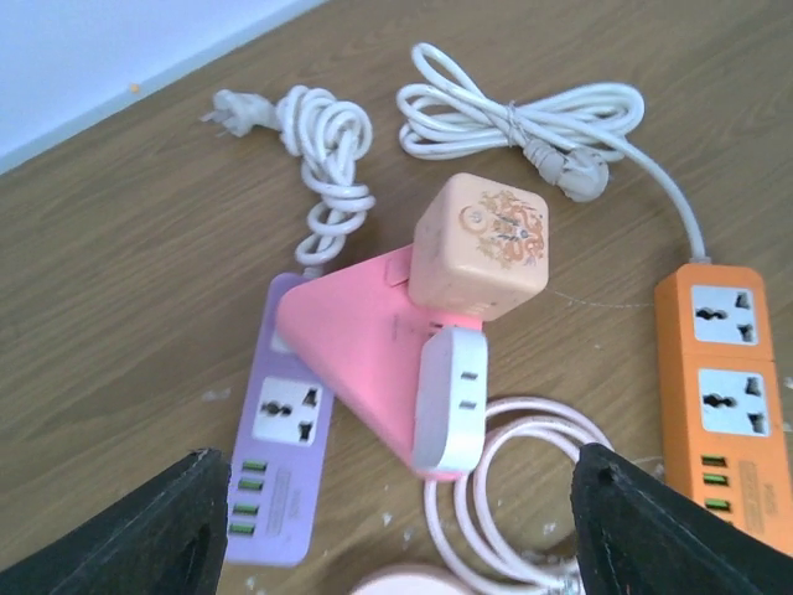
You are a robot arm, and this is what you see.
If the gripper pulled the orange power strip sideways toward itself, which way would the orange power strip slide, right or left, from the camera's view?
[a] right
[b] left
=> b
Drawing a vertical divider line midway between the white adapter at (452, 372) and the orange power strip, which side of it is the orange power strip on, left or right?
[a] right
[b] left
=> a
